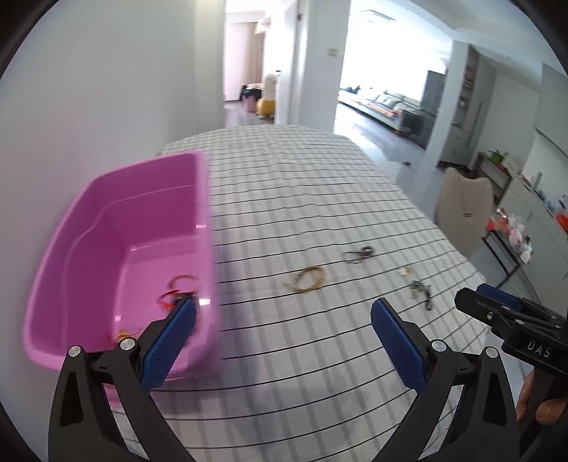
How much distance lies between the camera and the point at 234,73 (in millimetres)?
4255

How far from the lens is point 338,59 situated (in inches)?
63.37

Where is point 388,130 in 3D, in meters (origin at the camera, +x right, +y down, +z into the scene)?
(2.341, -2.389, 4.054)

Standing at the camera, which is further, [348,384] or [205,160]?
[205,160]

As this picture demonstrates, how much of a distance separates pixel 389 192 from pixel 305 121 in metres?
1.807

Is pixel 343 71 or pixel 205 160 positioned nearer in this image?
pixel 205 160

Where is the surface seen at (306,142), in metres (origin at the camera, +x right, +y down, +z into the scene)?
(0.097, -0.413, 0.881)

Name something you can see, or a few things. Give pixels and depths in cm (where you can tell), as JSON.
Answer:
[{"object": "pink plastic bin", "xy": [117, 227], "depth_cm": 35.4}, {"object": "table", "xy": [284, 178], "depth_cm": 64.1}, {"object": "gold bangle", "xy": [310, 279]}, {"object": "dark silver chain", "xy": [421, 293]}, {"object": "beige chair", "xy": [465, 206], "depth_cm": 63.0}]

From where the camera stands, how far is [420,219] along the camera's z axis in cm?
55.9

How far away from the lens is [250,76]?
4382mm

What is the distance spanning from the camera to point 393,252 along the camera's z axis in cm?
45.7

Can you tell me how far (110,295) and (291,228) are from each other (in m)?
0.405

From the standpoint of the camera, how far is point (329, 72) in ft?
5.619

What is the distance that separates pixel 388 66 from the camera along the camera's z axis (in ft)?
12.274

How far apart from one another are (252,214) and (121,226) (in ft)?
1.001

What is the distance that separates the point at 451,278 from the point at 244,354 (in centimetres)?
48.7

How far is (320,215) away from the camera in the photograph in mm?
527

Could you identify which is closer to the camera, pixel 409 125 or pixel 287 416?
pixel 287 416
